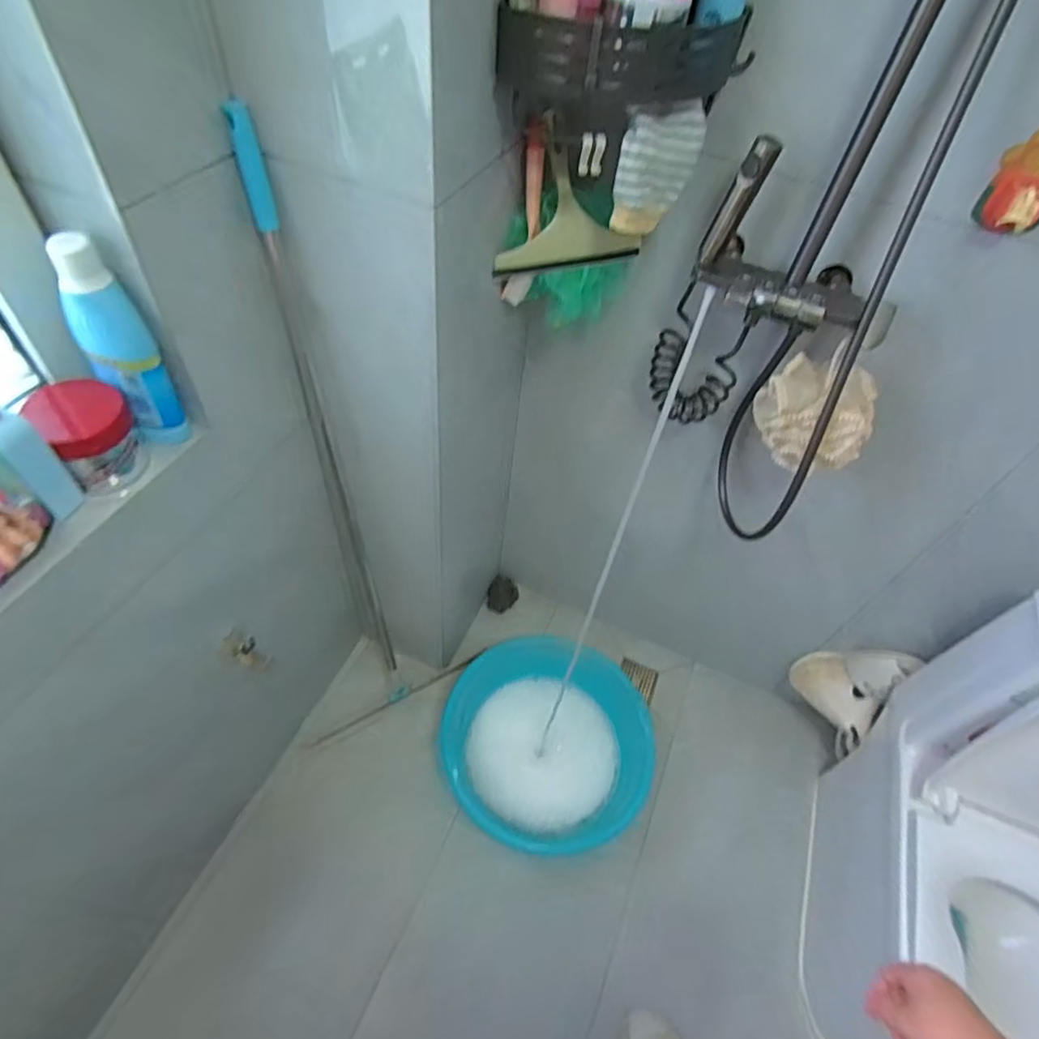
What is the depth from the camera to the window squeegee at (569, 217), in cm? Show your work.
Edges: (549, 126), (549, 270)
True span parallel to the image plane ≈ 19.3 cm
Span in pixels = 270 − 126 = 144 px
Focal length ≈ 600 px
Distance = focal length × true span / span in pixels = 600 × 19.3 / 144 = 80.4 cm
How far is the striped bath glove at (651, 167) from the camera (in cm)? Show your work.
Edges: (681, 103), (637, 236)
True span parallel to the image plane ≈ 16.5 cm
Span in pixels = √((681 − 637)² + (236 − 103)²) = 140 px
Distance = focal length × true span / span in pixels = 600 × 16.5 / 140 = 70.7 cm
